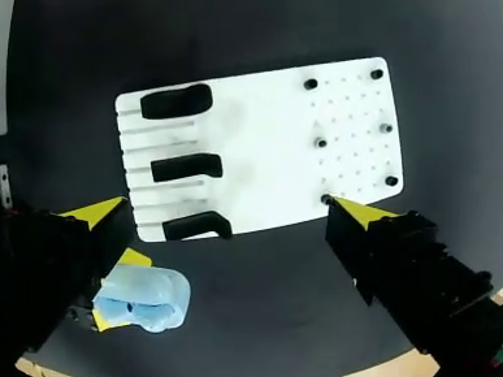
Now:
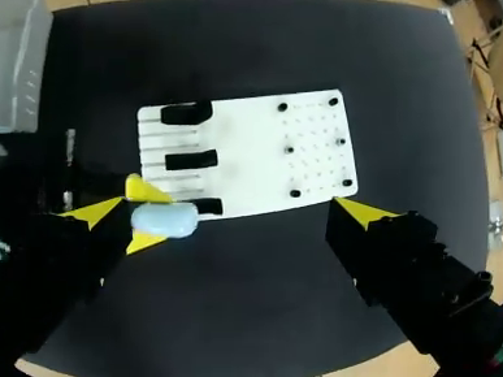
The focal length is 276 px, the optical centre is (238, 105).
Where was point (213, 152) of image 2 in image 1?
[214, 156]
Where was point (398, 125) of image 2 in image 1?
[449, 102]
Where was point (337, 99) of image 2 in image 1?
[381, 70]
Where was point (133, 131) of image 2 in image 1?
[112, 128]
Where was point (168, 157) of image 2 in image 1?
[154, 165]
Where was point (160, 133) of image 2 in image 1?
[146, 128]
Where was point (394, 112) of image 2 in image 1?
[445, 86]
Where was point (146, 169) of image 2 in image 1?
[131, 176]
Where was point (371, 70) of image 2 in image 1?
[418, 31]
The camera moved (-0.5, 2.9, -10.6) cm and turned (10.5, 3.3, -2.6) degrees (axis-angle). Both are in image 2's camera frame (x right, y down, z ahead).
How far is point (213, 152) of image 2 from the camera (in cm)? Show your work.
Match in image 1: (214, 156)
Lens distortion: small
Without the rotation = (214, 156) rotated by (-10.5, -3.3, 2.6) degrees = (193, 210)
Parallax in y = 210 − 152 = 58 px
Pixels from centre = 210 − 105 = 105 px
Depth = (focal length × move down − pixels from centre × move ahead) ÷ parallax = (276 × 2.9 − 105 × (-10.6)) ÷ 58 = (800.4 − (-1113)) ÷ 58 = 1913.4 ÷ 58 = 33.0 cm
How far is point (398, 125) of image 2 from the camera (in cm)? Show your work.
Match in image 1: (449, 102)
Lens distortion: too large to triangulate
Depth ≈ 40.2 cm
